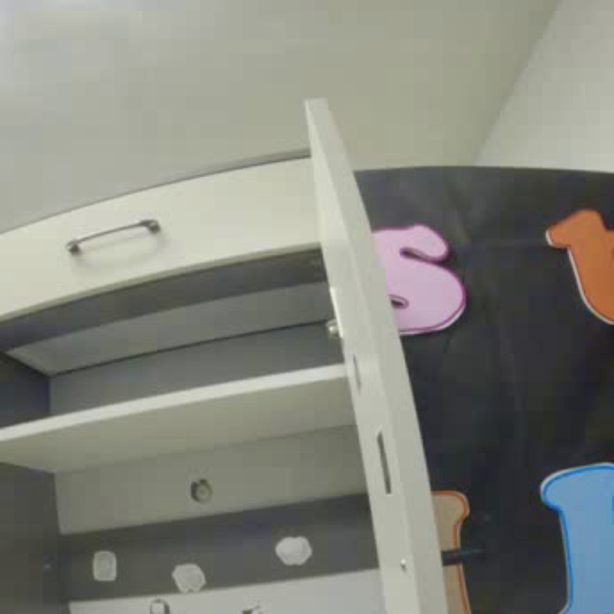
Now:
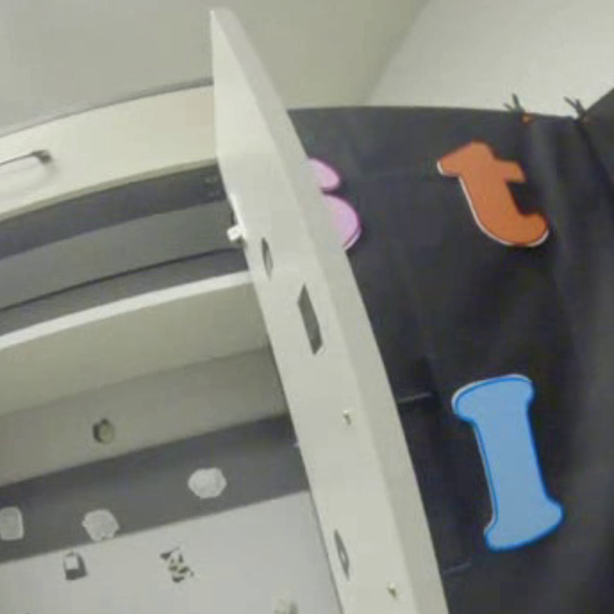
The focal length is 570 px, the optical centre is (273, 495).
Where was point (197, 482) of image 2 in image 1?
[284, 549]
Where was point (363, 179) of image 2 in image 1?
[471, 248]
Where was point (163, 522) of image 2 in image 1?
[248, 581]
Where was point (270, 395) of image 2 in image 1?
[354, 474]
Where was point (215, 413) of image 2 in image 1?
[305, 485]
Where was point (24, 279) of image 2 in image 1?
[136, 339]
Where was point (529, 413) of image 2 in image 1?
out of view
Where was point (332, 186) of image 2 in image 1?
[441, 255]
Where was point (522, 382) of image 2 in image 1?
[612, 471]
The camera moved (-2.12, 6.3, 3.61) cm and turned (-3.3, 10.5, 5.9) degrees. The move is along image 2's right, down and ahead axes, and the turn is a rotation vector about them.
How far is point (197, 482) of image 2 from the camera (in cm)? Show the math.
Same point in image 1: (284, 549)
Lens distortion: too large to triangulate
Estimated depth ≈ 75.9 cm
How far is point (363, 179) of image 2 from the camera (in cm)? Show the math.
Same point in image 1: (471, 248)
Lens distortion: too large to triangulate
Estimated depth ≈ 85.0 cm
